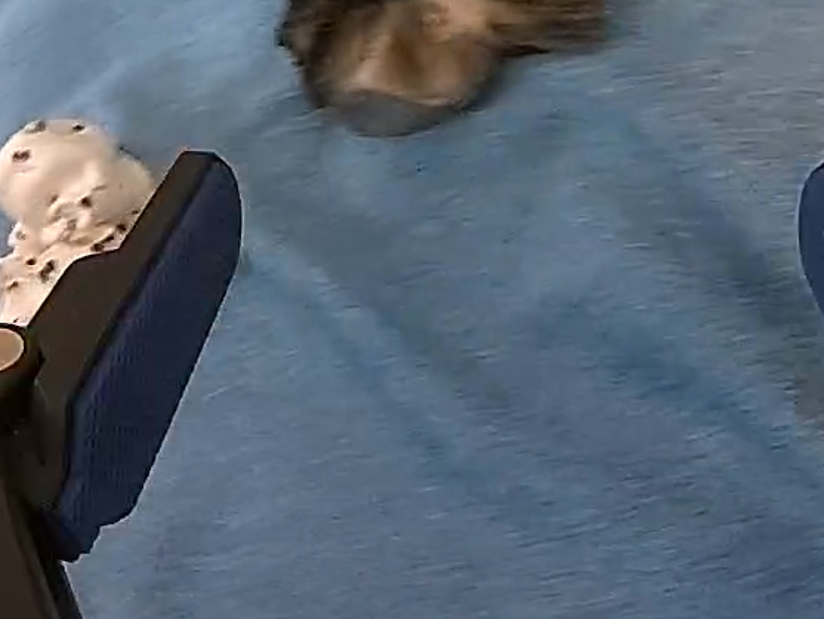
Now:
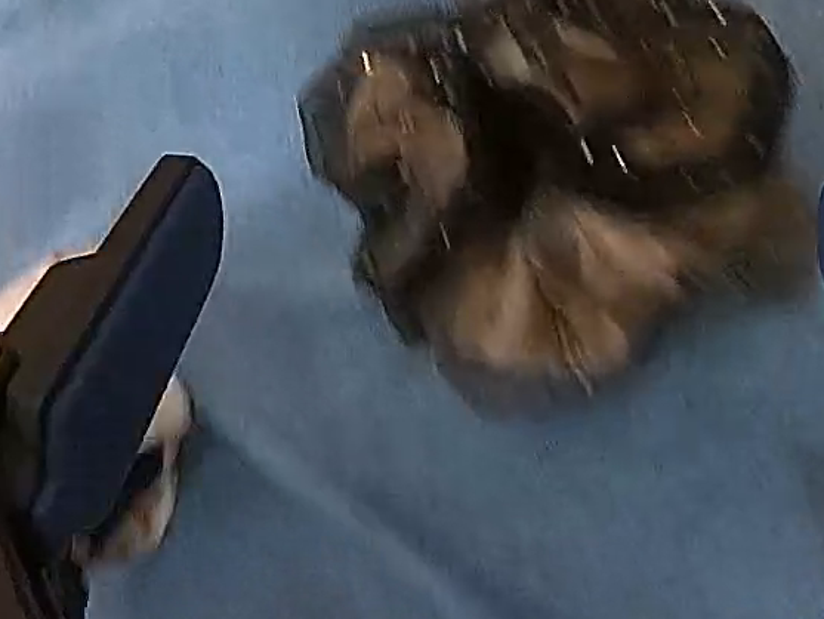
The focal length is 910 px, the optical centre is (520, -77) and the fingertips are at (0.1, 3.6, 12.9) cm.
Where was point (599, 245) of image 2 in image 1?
[438, 3]
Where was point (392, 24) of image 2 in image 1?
out of view
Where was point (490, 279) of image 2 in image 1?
[365, 30]
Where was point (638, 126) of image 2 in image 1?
out of view
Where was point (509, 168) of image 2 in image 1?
out of view
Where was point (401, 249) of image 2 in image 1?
[311, 20]
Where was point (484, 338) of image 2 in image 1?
[359, 72]
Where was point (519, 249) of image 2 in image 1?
[386, 9]
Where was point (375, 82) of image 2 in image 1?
out of view
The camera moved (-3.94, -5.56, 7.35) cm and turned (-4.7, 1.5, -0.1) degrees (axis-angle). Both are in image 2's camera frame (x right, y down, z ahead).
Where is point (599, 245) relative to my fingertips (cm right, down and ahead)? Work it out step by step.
Same point in image 1: (438, 3)
Lens distortion: small
Corrected for the turn = (438, 3) rotated by (4.7, -1.5, 0.1) degrees = (414, -72)
Shift in y = -72 - 245 = -317 px
Pixels from centre = -72 - (-77) = 5 px
Depth = (focal length * move down - pixels from centre * move ahead) / shift = (910 * (-5.56) - 5 * 7.35) / (-317) = (-5059.6 - 36.75) / (-317) = -5096.35 / (-317) = 16.1 cm
Right of the camera ~ 1.5 cm
Down from the camera ~ 6.0 cm
Offset = (right, down, depth) - fingertips = (1.5, 6.0, 16.1) - (0.1, 3.6, 12.9) = (1.4, 2.4, 3.2) cm
Between the fingers? no
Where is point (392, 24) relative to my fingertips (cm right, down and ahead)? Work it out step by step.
Same point in image 1: out of view, so can't triangulate
Depth by eye ~ 18.1 cm
Right of the camera = (x - centre x) * depth / focal length = (392 - 520) * 18.1 / 910 = -2.5 cm
Down from the camera = (y - centre y) * depth / focal length = (24 - (-77)) * 18.1 / 910 = 2.0 cm
Offset = (right, down, depth) - fingertips = (-2.5, 2.0, 18.1) - (0.1, 3.6, 12.9) = (-2.6, -1.6, 5.2) cm
Between the fingers? no
